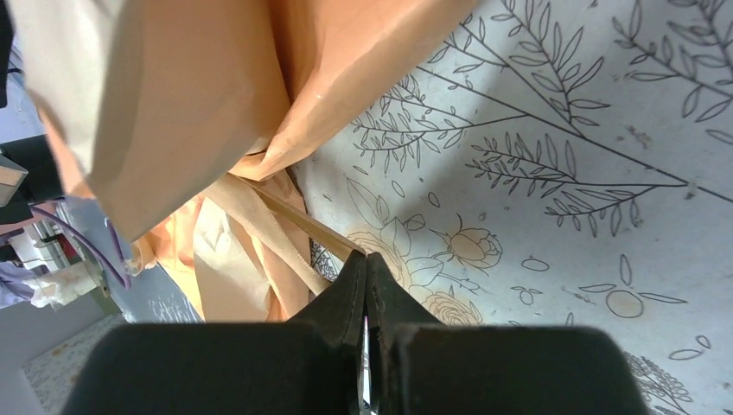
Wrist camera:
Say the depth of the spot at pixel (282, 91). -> Roughly 12.0cm.
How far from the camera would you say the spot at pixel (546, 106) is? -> 9.7cm, roughly.
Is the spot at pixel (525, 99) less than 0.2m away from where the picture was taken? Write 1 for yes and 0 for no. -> 1
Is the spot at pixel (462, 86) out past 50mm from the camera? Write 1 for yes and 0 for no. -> 1
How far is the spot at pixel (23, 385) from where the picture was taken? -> Close to 179.3cm.
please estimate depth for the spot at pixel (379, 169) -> Estimated at 14.5cm.
